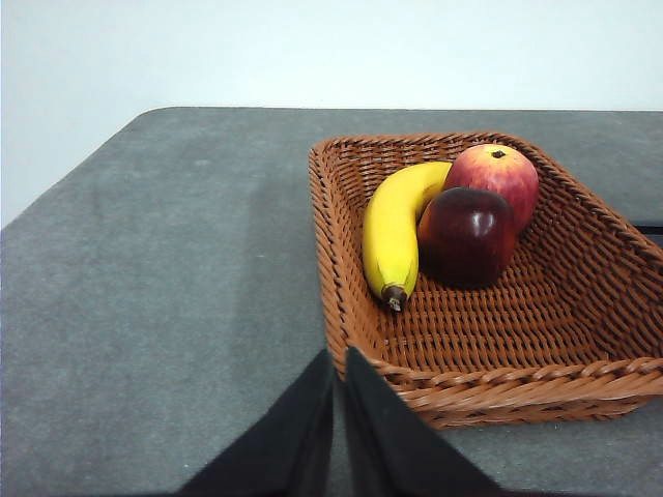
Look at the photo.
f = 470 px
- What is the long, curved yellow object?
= It is a banana.
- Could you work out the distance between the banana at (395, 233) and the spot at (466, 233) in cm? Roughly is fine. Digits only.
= 5
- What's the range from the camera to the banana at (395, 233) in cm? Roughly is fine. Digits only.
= 32
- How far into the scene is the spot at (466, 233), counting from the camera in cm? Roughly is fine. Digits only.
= 30
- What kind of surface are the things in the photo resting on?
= A flat, mottled grey surface
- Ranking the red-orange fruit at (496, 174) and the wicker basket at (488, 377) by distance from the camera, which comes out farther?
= red-orange fruit
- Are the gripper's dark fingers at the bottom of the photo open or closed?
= The fingers look closed, with their tips close together.
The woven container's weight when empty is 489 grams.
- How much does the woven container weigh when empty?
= It weighs 489 grams when empty.
